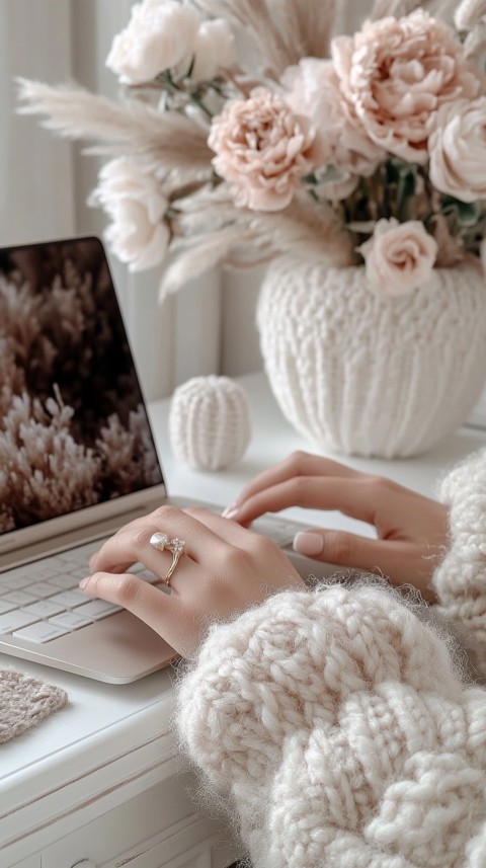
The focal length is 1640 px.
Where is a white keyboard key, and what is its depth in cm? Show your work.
Pixel: (41, 632)
Edge pixels: (13, 634), (67, 630)
Size in pixels = √((67 − 13)² + (634 − 630)²) = 54 px
Real size ≈ 2.4 cm
Depth = focal length × real size ÷ size in pixels = 1640 × 2.4 ÷ 54 = 72.9 cm
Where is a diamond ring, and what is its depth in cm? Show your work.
Pixel: (170, 547)
Edge pixels: (164, 534), (169, 586)
Size in pixels = √((169 − 164)² + (586 − 534)²) = 52 px
Real size ≈ 2.4 cm
Depth = focal length × real size ÷ size in pixels = 1640 × 2.4 ÷ 52 = 75.7 cm
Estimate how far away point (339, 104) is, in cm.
89.8
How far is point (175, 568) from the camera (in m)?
0.728
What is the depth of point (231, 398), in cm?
97.4
